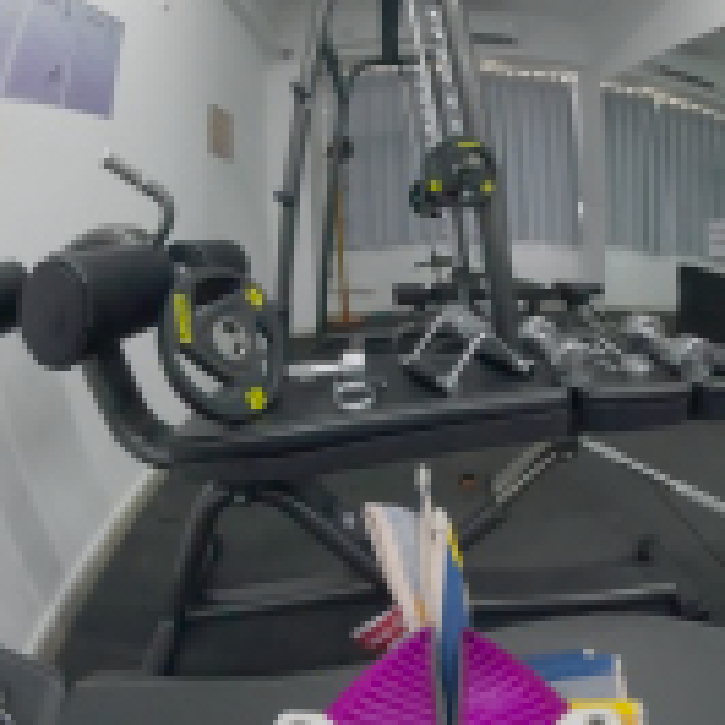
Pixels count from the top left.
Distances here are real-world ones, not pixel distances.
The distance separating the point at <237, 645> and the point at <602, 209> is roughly 4.85 m.
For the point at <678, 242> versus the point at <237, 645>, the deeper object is the point at <678, 242>.
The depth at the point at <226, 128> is 2.70 m.
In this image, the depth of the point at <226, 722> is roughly 0.29 m.
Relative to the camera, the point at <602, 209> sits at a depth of 4.29 m.
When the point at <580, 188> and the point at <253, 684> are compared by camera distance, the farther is the point at <580, 188>.
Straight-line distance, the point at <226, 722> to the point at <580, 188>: 5.04 m.
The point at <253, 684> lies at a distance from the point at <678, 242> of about 5.65 m.
